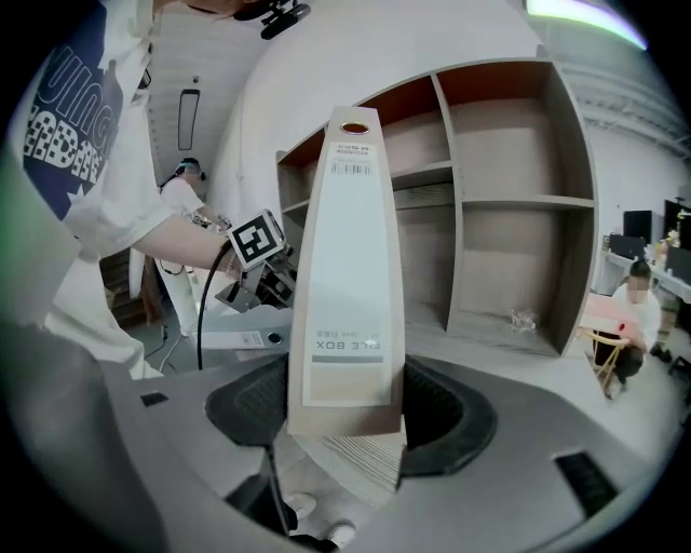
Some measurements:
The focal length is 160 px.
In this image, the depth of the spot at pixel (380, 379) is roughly seven centimetres.
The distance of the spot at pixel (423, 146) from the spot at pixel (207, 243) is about fifty-three centimetres.
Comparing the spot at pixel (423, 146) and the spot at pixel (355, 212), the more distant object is the spot at pixel (423, 146).
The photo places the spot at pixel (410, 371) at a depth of seven centimetres.
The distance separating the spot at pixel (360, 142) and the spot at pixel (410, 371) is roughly seventeen centimetres.
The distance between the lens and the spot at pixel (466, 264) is thirty-six centimetres.
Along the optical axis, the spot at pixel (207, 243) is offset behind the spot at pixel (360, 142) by nine centimetres.
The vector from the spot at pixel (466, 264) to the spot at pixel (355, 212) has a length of thirty-nine centimetres.
